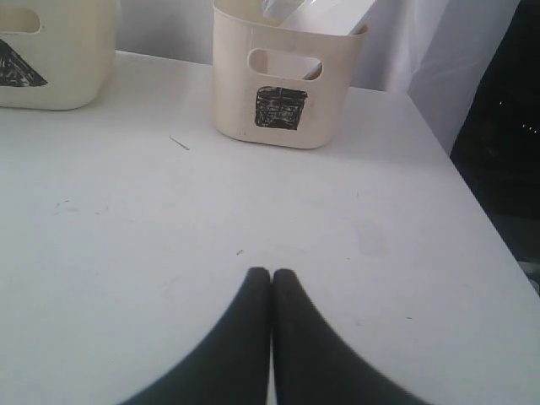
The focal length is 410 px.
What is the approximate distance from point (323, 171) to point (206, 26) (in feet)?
1.274

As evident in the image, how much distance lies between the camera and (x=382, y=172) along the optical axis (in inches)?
20.58

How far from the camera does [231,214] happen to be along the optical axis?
40.8 cm

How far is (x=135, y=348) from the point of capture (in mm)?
281

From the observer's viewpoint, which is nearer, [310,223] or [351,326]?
[351,326]

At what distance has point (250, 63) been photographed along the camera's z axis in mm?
431

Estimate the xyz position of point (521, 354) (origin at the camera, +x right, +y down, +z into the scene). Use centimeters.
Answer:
(19.5, 13.2, 32.4)

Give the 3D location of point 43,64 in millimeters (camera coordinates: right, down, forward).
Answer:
(-256, -136, 476)

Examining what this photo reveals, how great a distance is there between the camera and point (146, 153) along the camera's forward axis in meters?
0.474

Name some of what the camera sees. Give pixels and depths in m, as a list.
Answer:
- triangle bin (50, 59): 0.473 m
- square bin (283, 94): 0.453 m

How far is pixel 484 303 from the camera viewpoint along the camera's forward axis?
363 mm

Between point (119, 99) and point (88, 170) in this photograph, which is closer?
point (88, 170)

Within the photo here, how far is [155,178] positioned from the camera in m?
0.437

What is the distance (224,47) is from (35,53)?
215 millimetres

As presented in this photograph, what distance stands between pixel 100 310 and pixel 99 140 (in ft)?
0.803

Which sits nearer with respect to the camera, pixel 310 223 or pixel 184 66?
pixel 310 223

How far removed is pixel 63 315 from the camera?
0.959 feet

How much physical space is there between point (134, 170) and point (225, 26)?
17.6 centimetres
